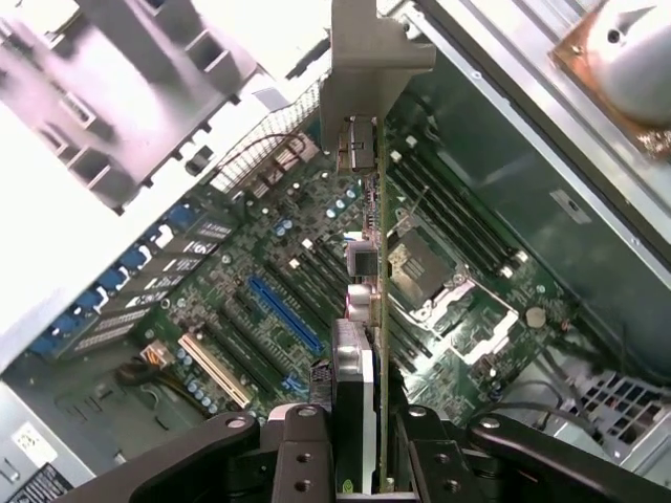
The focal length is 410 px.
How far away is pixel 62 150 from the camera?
1.247 ft

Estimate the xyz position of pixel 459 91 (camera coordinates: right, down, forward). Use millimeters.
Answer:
(82, -108, 269)

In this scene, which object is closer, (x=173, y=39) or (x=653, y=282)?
(x=653, y=282)

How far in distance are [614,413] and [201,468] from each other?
0.39 metres

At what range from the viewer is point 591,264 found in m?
0.31

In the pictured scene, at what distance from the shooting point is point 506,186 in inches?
13.04

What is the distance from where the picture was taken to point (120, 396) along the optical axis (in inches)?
12.39

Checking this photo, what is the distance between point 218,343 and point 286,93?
232 millimetres

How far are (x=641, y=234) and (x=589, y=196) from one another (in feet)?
0.12

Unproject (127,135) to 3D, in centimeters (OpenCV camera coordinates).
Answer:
(-20.5, -11.9, 40.4)

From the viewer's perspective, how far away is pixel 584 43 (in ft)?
1.36

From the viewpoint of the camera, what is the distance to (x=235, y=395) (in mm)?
373

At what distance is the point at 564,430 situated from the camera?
0.31 meters

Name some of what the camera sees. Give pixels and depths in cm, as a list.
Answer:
- motherboard [261,261]: 39.0 cm
- gpu [365,314]: 14.2 cm

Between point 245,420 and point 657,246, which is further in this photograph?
point 657,246

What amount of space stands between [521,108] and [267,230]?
0.24 meters

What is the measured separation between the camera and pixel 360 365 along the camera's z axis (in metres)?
0.12

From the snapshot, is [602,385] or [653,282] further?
[602,385]
